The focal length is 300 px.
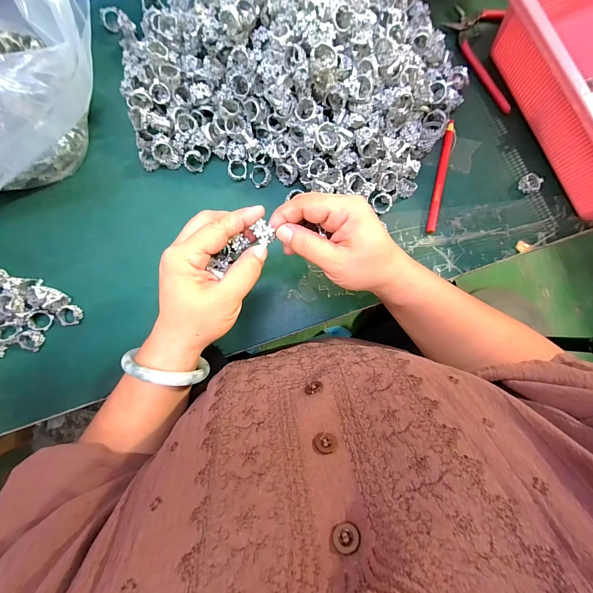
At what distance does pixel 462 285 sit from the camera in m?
1.107

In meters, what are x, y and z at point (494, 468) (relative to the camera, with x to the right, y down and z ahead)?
(0.098, 0.085, 0.148)

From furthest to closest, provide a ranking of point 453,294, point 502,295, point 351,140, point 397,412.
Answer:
point 502,295 > point 351,140 > point 453,294 > point 397,412

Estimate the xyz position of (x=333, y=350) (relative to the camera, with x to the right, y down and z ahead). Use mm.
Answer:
(31, 45, 249)

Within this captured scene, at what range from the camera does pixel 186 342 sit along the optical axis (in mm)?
220

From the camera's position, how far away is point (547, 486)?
0.140 meters

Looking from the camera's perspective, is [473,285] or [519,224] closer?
[519,224]

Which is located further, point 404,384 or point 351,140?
point 351,140

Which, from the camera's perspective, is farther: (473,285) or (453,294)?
(473,285)

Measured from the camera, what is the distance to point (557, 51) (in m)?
0.278

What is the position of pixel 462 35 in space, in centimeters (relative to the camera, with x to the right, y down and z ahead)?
(20.5, -32.2, 36.8)

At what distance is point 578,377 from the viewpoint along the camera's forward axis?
21.6 cm

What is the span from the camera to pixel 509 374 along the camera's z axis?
0.230m

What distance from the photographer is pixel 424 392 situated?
0.188m

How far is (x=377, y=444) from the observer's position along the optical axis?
169 millimetres

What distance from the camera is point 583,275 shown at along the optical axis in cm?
110.2

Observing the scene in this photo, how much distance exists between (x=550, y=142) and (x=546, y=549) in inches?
15.65

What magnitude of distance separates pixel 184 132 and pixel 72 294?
8.57 inches

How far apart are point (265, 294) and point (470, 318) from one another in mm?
205

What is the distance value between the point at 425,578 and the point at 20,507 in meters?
0.277

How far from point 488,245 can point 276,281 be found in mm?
251

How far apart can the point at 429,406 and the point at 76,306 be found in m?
0.352

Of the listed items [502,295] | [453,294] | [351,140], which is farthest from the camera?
[502,295]
